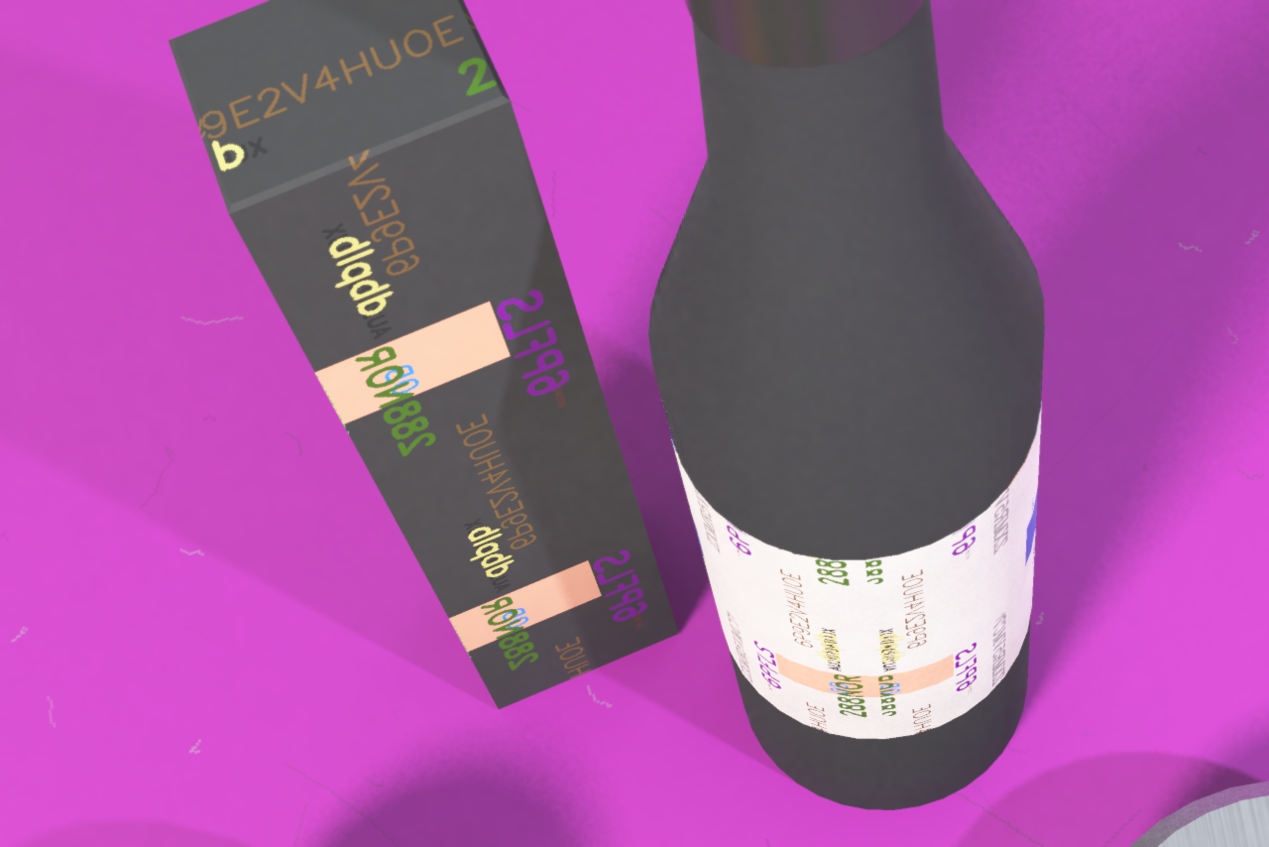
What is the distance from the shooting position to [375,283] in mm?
301

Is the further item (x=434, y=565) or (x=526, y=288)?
(x=434, y=565)

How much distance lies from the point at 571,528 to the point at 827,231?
5.28 inches

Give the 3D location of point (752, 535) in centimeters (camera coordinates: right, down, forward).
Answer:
(1.9, 1.7, 31.4)

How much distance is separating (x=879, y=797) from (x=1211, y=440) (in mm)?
111

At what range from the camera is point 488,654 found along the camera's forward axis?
40.9 centimetres

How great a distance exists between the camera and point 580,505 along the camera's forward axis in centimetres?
37.5

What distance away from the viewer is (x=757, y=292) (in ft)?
0.89

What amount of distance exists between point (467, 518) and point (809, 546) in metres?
0.08

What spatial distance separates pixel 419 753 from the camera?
43.0 centimetres

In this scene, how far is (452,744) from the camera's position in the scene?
0.43 m

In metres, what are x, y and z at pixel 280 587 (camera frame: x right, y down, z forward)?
(-0.080, 0.037, 0.455)

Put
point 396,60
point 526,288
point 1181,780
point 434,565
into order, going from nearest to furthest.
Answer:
point 396,60, point 526,288, point 434,565, point 1181,780

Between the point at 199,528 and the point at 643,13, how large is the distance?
0.18 m

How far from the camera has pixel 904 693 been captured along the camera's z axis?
1.170 feet

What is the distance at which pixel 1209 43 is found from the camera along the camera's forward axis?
0.49 metres

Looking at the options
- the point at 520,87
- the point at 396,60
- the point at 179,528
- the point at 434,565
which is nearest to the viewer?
the point at 396,60

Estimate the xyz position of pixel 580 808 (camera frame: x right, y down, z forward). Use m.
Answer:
(-0.011, 0.080, 0.418)

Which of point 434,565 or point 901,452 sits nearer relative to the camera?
point 901,452

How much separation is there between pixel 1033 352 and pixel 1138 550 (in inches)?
5.79

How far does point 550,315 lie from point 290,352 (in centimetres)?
17.8

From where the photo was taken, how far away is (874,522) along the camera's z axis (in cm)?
30.0
